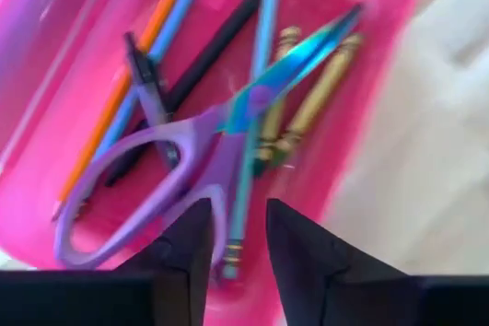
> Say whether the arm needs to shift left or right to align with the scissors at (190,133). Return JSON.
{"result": "left"}
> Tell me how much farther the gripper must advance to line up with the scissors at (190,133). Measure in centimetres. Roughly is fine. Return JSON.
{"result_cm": 5}
